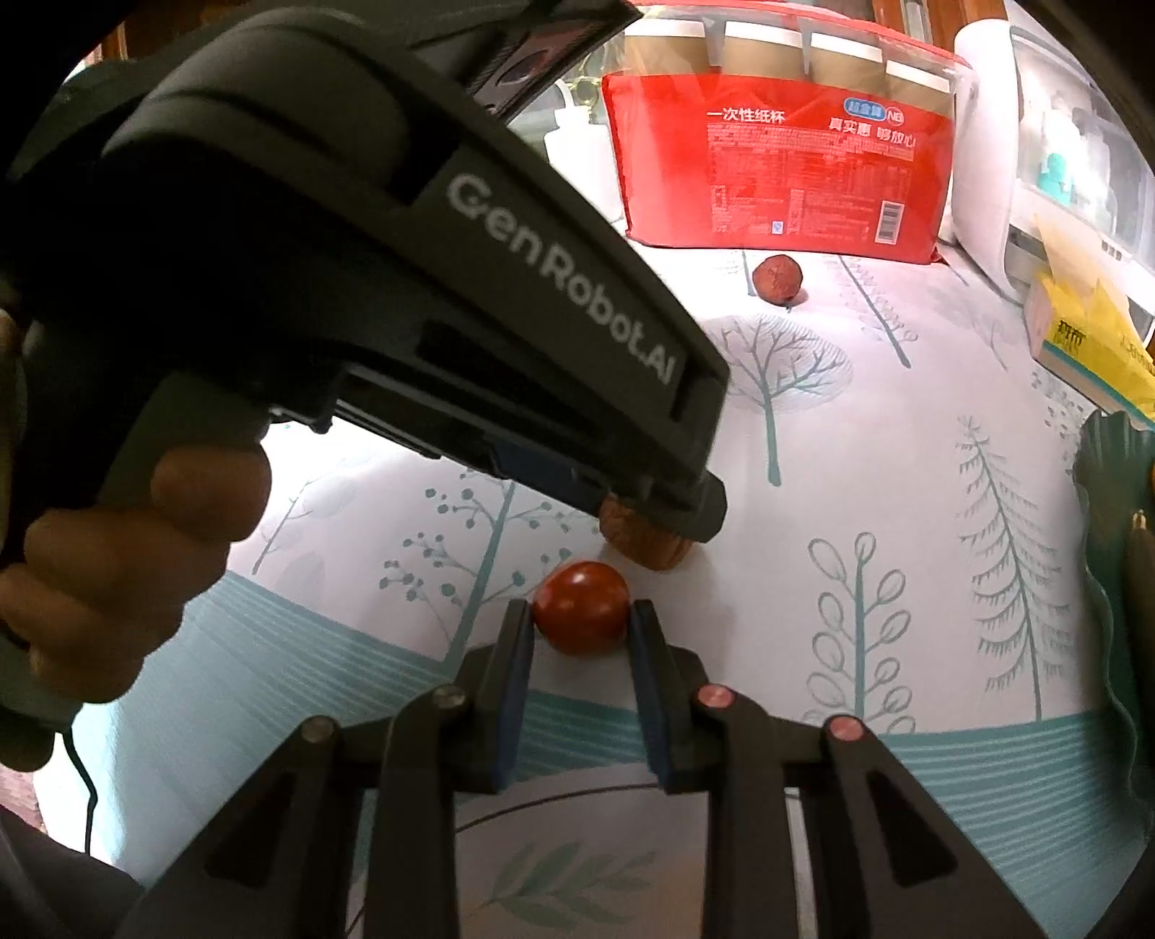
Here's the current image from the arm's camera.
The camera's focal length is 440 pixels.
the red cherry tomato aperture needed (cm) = 2.6
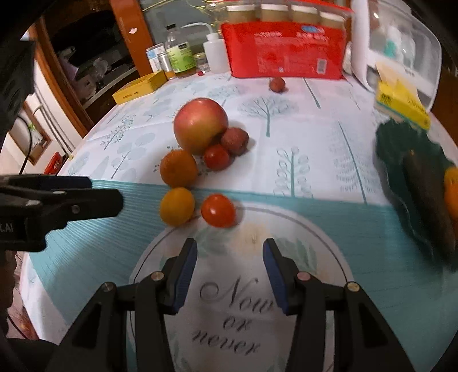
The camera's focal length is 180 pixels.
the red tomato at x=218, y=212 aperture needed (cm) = 2.9
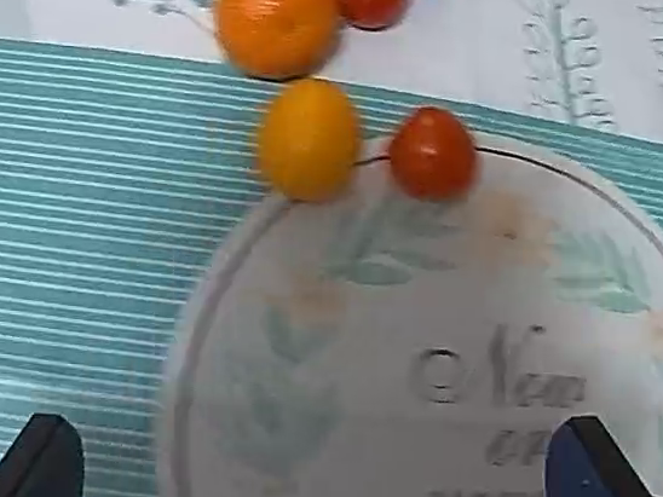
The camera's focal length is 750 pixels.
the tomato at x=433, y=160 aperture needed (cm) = 2.8
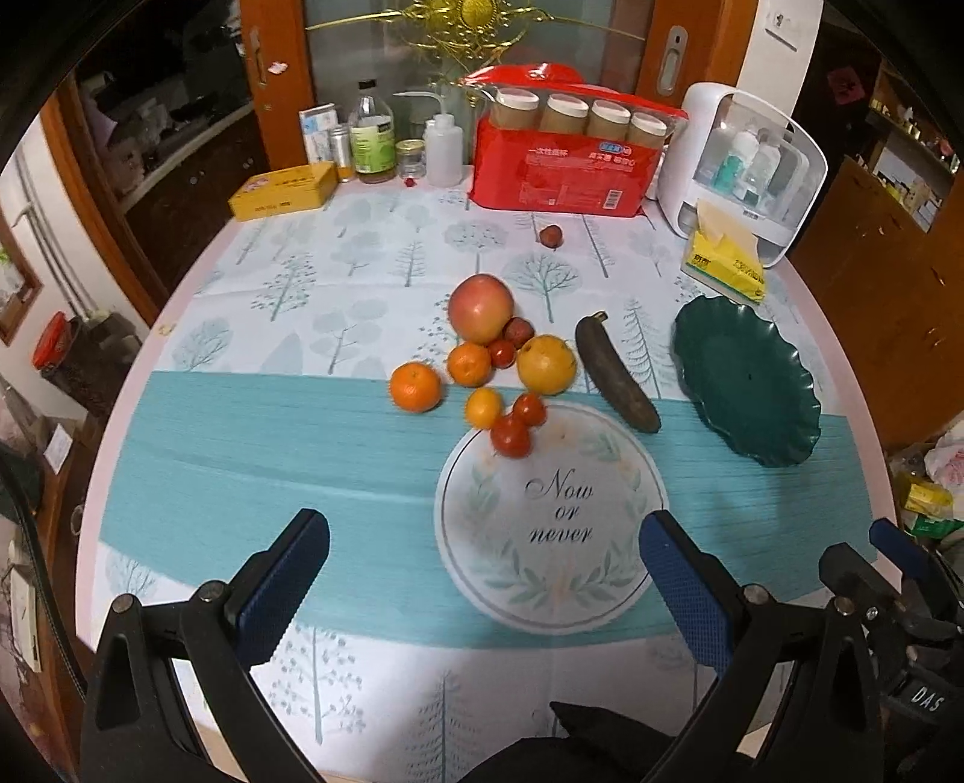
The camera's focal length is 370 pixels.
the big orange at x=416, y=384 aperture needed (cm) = 4.5
